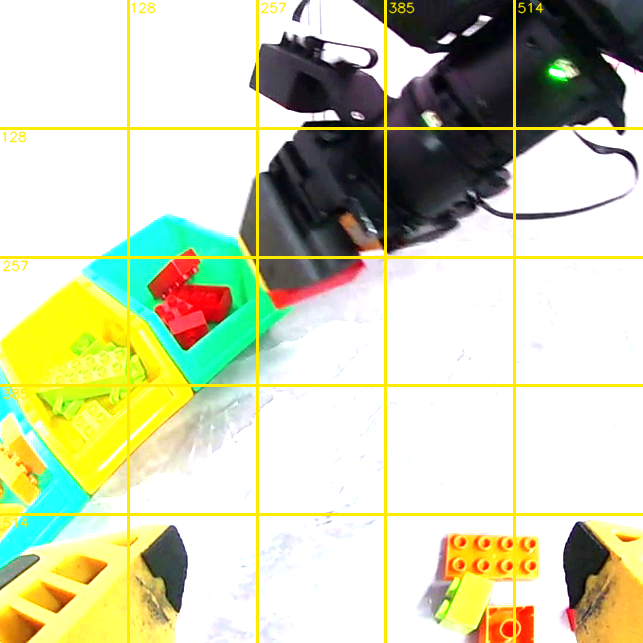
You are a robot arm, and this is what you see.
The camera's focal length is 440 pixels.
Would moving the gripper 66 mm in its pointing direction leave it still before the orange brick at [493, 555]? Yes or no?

yes

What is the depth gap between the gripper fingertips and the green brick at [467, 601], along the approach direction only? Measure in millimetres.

approximately 62 mm

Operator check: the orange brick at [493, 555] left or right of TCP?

right

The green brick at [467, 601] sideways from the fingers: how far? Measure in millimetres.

right by 50 mm

